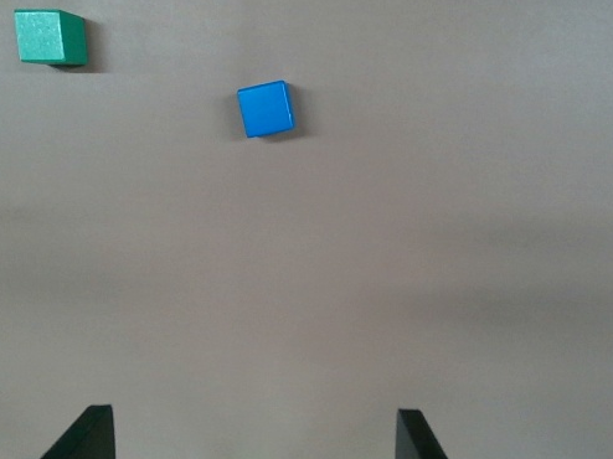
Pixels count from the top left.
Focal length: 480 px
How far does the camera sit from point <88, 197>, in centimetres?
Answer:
57.3 centimetres
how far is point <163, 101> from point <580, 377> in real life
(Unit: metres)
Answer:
0.614 metres
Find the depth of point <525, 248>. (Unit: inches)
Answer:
22.5 inches
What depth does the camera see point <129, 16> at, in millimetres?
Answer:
519 millimetres
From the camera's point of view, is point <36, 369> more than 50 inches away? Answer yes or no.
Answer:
no
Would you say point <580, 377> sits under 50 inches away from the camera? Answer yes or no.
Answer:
yes
